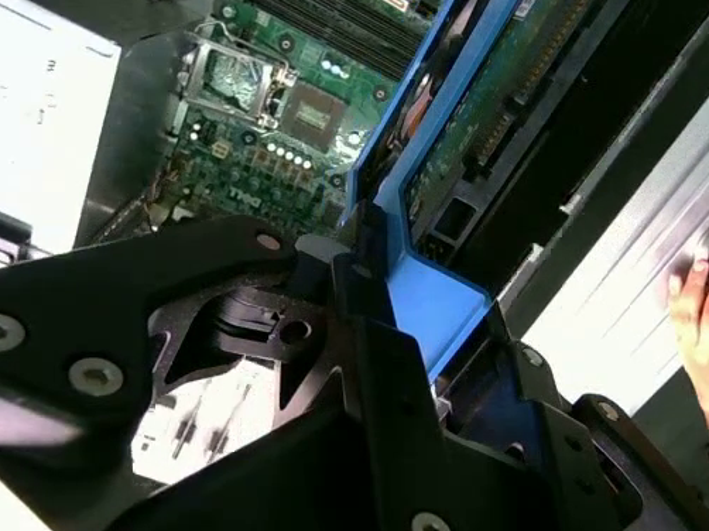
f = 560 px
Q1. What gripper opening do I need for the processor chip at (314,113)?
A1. About 40 mm

